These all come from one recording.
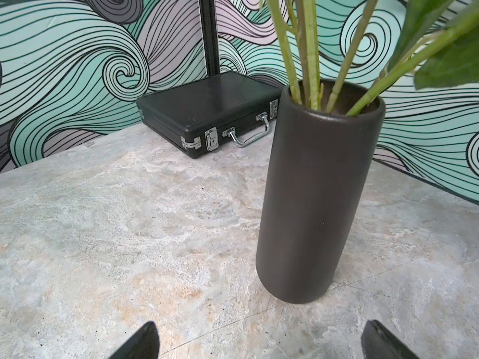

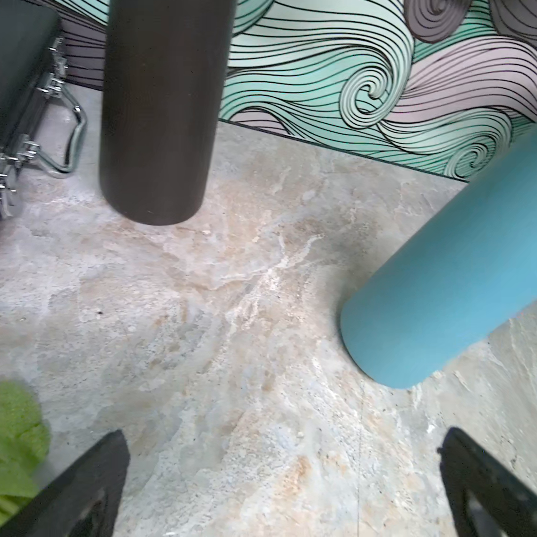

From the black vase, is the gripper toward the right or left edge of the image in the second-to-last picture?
Left.
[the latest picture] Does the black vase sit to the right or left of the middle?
Left.
